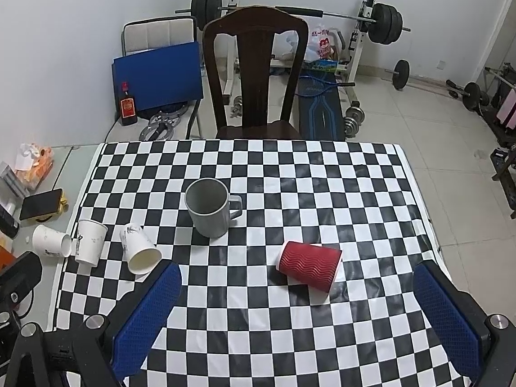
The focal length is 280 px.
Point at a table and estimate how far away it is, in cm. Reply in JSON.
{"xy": [254, 327], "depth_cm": 45.8}
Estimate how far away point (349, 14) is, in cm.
204.7
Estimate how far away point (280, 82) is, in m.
2.248
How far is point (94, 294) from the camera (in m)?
0.432
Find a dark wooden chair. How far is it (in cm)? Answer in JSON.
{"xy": [254, 70], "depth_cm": 109.0}
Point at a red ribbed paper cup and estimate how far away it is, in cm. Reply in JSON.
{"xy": [309, 265], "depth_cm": 47.6}
